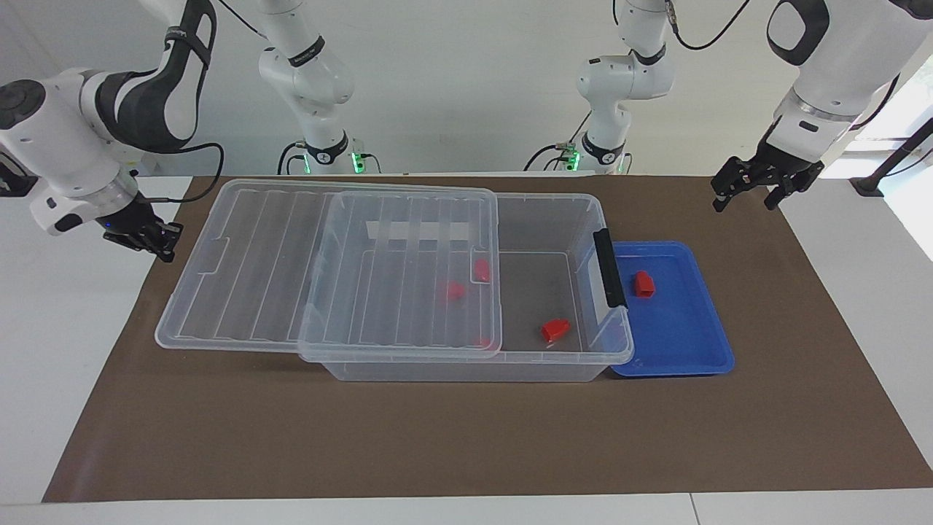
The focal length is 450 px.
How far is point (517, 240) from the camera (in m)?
1.117
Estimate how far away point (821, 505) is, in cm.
79.0
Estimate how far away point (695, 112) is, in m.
1.853
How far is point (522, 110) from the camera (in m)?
1.818
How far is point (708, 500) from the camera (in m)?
0.787
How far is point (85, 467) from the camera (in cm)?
79.5
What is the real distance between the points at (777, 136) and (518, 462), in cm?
65.6
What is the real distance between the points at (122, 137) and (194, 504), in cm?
60.7
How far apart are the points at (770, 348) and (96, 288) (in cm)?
150.1
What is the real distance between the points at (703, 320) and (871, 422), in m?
0.348
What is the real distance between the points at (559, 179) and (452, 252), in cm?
51.5
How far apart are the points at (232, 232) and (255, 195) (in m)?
0.092
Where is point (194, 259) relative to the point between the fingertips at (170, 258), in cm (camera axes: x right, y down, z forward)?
4.6, 0.1, -0.1
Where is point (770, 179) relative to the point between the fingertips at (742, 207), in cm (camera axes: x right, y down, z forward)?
-0.8, -3.2, -8.1
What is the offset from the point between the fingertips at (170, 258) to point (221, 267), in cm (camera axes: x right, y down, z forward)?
9.4, 1.6, 0.2
